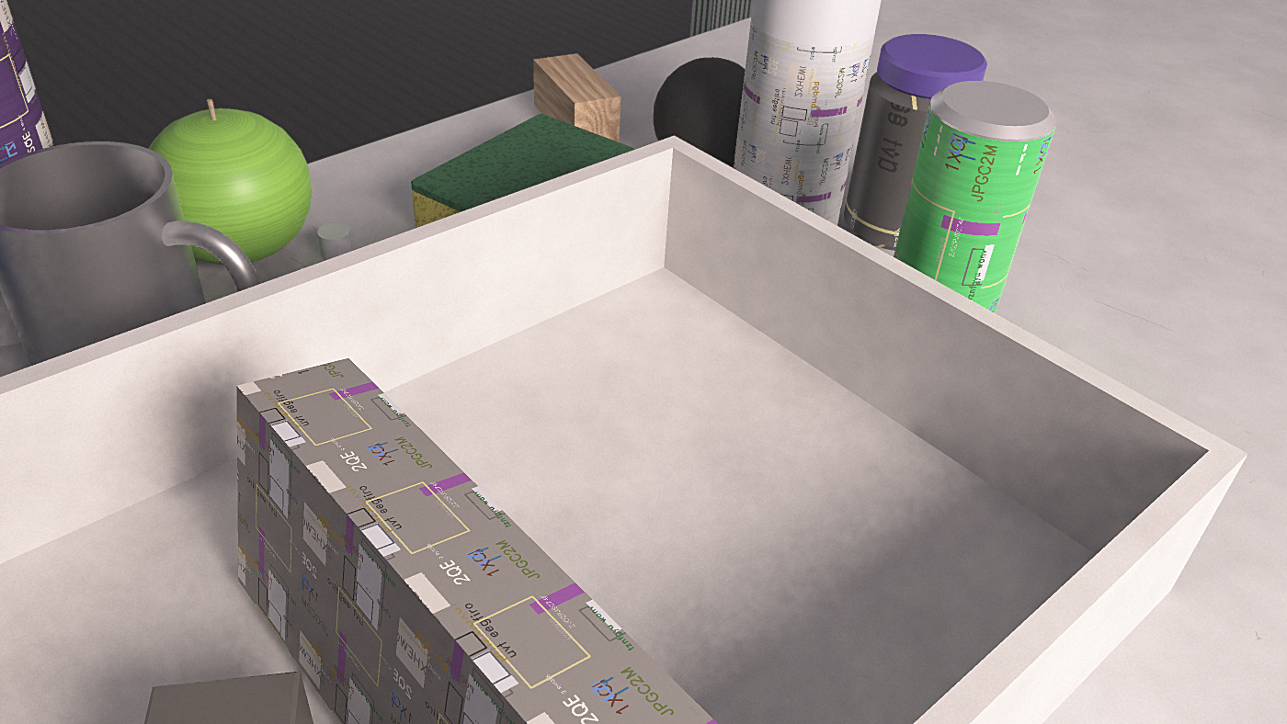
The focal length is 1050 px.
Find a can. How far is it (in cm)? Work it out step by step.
Pixel: (973, 186)
Endpoints: (914, 170), (1028, 207)
Apparent size = √((1028 - 914)² + (207 - 170)²) = 120 px
Actual size ≈ 5.2 cm
Depth = focal length · actual size / apparent size = 1050 · 5.2 / 120 = 45.5 cm
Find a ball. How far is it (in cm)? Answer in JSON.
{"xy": [702, 106], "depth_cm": 61.5}
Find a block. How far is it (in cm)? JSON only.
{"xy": [576, 95], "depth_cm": 67.0}
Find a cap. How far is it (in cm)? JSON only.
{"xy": [334, 240], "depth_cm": 55.8}
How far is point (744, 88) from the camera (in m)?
0.574
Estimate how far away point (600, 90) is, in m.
0.677
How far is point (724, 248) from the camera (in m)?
0.528
